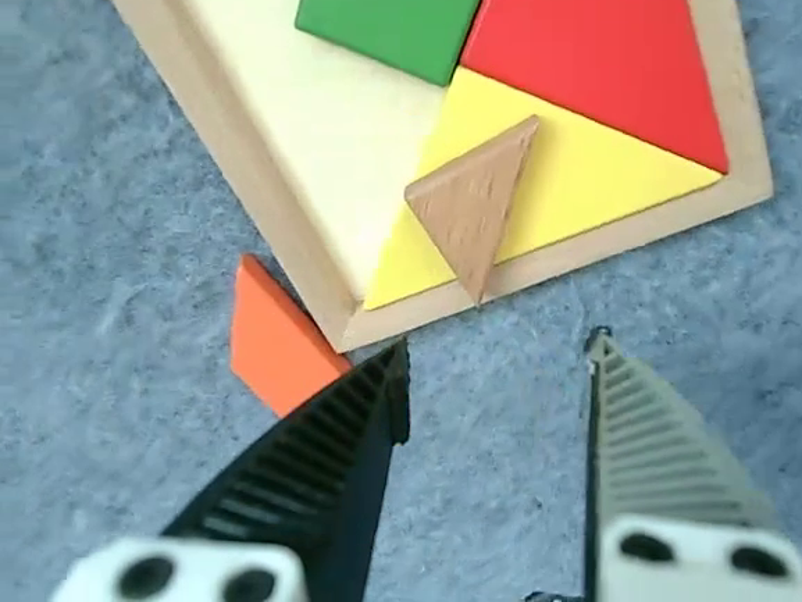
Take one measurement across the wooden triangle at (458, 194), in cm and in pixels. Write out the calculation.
True size ≈ 2.2 cm
Edges: (416, 181), (509, 210)
Size in pixels = √((509 − 416)² + (210 − 181)²) = 97 px
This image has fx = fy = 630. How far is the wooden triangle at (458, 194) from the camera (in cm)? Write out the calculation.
Depth = focal length × true size ÷ size in pixels = 630 × 2.2 ÷ 97 = 14.3 cm
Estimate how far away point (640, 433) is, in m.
0.096
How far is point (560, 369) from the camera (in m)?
0.185
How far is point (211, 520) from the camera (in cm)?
8.2
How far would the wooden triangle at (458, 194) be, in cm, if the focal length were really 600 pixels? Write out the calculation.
Depth = focal length × true size ÷ size in pixels = 600 × 2.2 ÷ 97 = 13.6 cm
